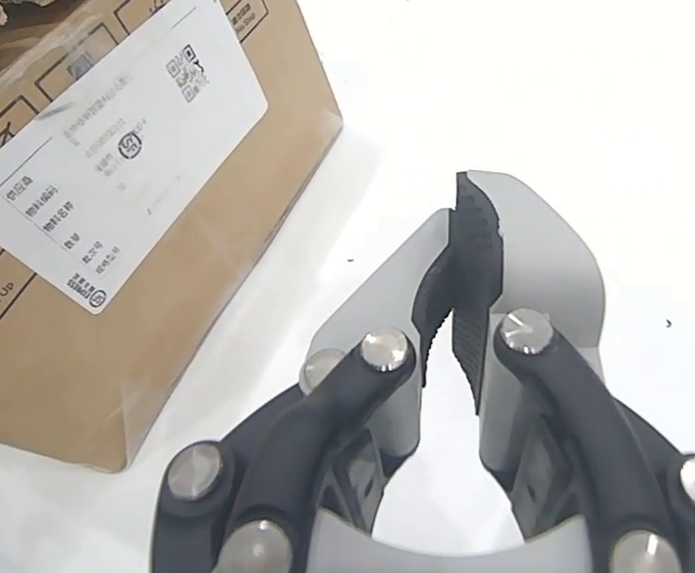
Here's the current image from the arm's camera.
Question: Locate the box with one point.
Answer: (9, 117)

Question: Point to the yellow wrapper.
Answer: Not found.

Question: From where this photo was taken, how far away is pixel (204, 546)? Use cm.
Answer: 7.3cm.

